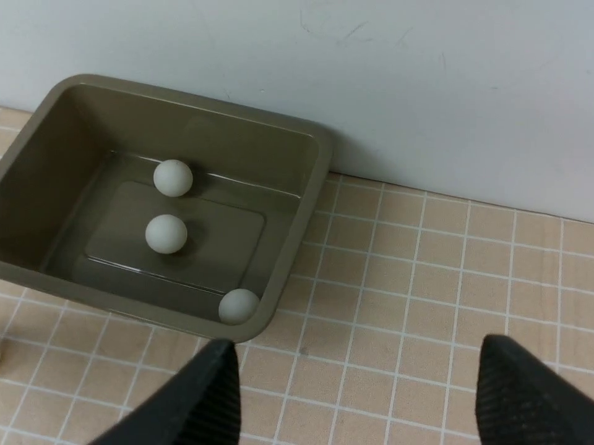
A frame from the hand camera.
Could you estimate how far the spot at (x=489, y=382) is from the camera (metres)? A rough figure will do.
roughly 0.11 metres
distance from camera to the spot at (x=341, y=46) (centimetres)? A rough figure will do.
roughly 47 centimetres
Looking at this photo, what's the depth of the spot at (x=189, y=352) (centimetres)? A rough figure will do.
roughly 54 centimetres
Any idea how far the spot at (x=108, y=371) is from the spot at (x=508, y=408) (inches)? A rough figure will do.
roughly 20 inches
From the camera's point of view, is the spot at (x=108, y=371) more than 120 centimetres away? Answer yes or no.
no
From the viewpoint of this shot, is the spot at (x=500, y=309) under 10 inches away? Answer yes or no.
no
